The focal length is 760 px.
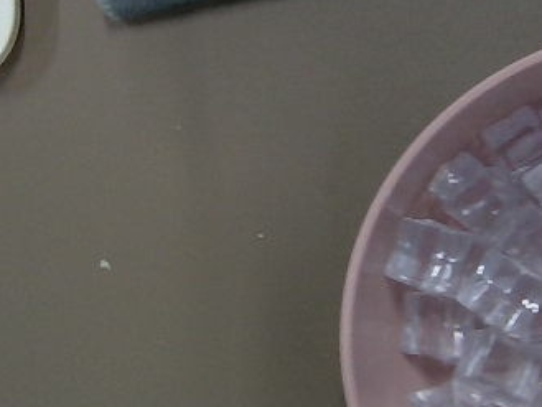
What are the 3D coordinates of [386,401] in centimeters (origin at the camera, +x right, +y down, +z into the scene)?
(4.1, 7.1, 27.5)

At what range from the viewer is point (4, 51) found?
394mm

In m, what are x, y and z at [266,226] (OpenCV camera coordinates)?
(-0.002, 0.011, 0.365)

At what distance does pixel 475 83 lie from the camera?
1.108ft

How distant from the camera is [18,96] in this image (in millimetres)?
402

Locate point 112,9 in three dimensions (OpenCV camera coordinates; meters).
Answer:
(-0.078, -0.096, 0.373)

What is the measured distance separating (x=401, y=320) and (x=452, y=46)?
0.128 m

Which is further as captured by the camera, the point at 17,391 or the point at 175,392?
the point at 17,391

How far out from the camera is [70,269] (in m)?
0.394

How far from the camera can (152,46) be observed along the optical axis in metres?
0.380

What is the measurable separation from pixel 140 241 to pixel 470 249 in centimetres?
17.2

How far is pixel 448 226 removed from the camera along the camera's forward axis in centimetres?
28.6

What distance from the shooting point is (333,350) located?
14.03 inches

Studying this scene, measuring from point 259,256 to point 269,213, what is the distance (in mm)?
21

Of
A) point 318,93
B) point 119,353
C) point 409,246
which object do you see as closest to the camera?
point 409,246

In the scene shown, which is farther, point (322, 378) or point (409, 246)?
point (322, 378)

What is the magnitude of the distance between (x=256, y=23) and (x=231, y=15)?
1.4 centimetres

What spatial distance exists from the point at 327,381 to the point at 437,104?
0.450 ft

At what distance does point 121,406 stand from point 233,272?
0.298 ft

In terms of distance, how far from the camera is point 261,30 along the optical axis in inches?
14.36

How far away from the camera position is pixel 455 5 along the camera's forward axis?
340 mm

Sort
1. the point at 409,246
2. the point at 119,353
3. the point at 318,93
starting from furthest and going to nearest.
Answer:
the point at 119,353
the point at 318,93
the point at 409,246

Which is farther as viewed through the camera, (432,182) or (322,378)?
(322,378)
